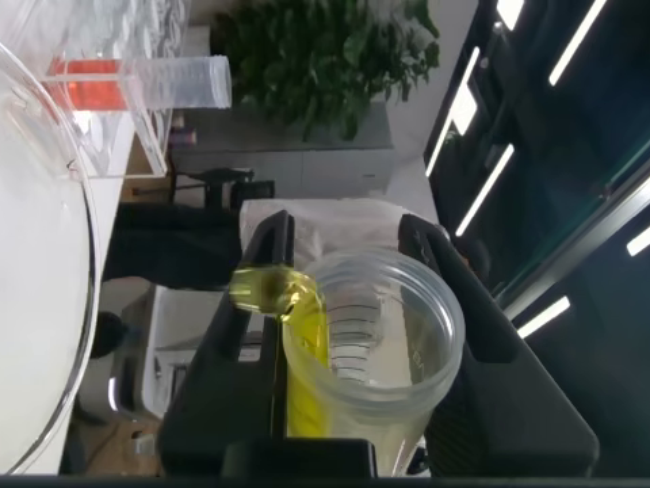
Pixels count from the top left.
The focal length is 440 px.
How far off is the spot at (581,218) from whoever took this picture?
I'd estimate 333.1 cm.
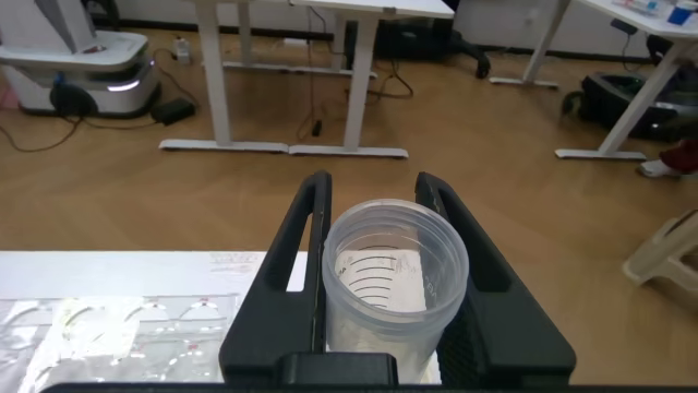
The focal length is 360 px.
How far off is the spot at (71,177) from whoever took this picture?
I'd estimate 144.3 cm.
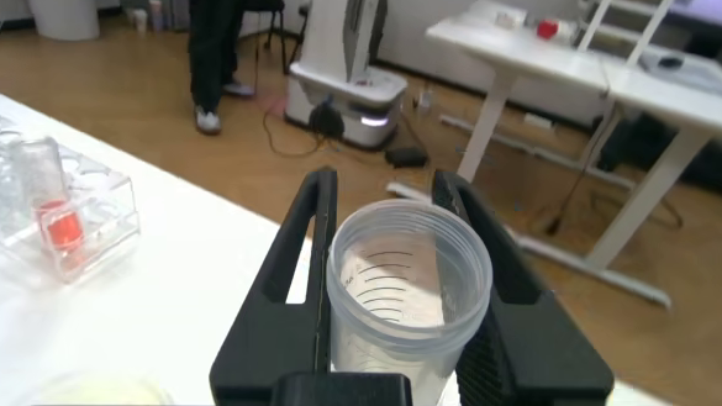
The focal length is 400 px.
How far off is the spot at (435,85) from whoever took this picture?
I'd estimate 311.0 cm.
